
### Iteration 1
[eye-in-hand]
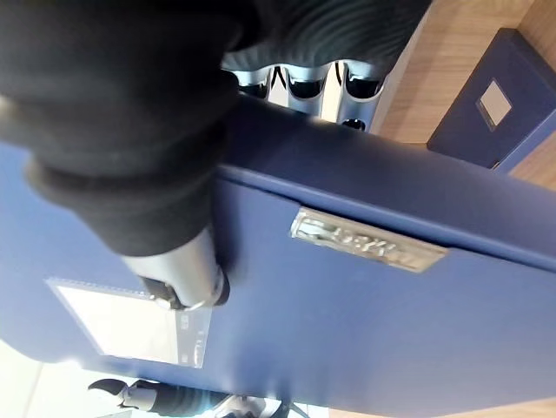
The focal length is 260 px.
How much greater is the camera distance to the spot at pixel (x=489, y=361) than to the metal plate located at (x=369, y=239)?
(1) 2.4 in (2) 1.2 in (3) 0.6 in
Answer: 1
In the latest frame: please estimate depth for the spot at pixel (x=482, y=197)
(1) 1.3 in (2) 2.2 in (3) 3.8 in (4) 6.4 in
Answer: 3

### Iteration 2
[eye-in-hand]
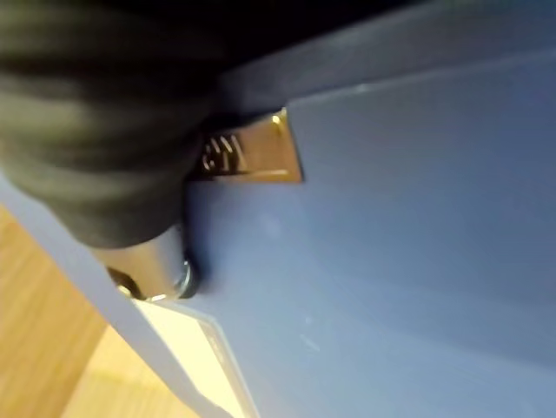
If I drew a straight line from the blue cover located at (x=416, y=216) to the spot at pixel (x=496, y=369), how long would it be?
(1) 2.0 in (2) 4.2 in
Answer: 1
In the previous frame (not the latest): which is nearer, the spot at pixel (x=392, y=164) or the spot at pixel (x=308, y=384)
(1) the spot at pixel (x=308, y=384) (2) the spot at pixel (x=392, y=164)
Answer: 2
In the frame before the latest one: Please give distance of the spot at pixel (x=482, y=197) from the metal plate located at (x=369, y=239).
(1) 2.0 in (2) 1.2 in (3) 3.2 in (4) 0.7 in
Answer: 1
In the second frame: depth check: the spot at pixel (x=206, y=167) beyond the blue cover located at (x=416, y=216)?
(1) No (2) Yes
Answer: 2
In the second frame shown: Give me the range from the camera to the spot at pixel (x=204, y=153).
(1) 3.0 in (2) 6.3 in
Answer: 1
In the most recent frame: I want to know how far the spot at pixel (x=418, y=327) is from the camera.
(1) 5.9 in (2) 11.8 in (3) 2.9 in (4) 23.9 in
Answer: 3
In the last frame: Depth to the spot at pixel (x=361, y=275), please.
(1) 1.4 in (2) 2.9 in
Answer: 2
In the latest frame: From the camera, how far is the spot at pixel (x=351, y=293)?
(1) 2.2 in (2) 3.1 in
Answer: 2
